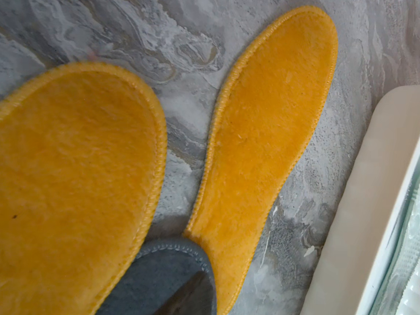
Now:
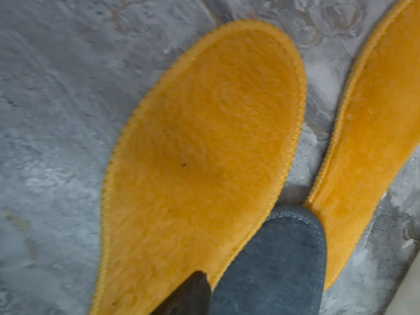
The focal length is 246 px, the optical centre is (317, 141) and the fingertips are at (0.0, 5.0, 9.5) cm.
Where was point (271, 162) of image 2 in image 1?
[131, 198]
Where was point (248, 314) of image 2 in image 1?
out of view
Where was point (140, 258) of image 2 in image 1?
out of view
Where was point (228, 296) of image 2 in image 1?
out of view
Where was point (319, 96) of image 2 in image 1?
[186, 127]
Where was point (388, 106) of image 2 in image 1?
[258, 130]
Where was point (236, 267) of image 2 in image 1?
out of view
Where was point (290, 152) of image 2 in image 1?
[156, 185]
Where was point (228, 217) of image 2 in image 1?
[84, 264]
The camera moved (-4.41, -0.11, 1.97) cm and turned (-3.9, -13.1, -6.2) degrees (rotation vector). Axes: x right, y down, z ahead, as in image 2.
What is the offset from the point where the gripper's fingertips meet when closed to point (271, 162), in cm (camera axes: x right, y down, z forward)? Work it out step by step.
In image 1: (131, 198)
Lens distortion: small
With the camera's turn undone = (131, 198) rotated by (3.9, 13.1, 6.2) degrees = (205, 160)
Shift in x = 205 − 271 = -66 px
Pixels from centre = 205 − 317 = -112 px
Depth = (focal length × move right − pixels from centre × move ahead) / shift = (246 × (-4.41) − (-112) × 1.97) / (-66) = (-1084.86 − (-220.64)) / (-66) = -864.22 / (-66) = 13.1 cm
Right of the camera = (x − centre x) × depth / focal length = (271 − 317) × 13.1 / 246 = -2.4 cm
Down from the camera = (y − centre y) × depth / focal length = (162 − 141) × 13.1 / 246 = 1.1 cm
Offset = (right, down, depth) − fingertips = (-2.4, 1.1, 13.1) − (0.0, 5.0, 9.5) = (-2.4, -3.9, 3.6) cm
If I closed now, would that point be between the fingertips? no
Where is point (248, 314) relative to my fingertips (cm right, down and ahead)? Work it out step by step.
In image 1: out of view, so can't triangulate
Depth ≈ 15.8 cm
Right of the camera ≈ -4.4 cm
Down from the camera ≈ 10.5 cm
Offset = (right, down, depth) − fingertips = (-4.4, 10.5, 15.8) − (0.0, 5.0, 9.5) = (-4.4, 5.5, 6.3) cm
If I closed now, would that point be between the fingertips? no
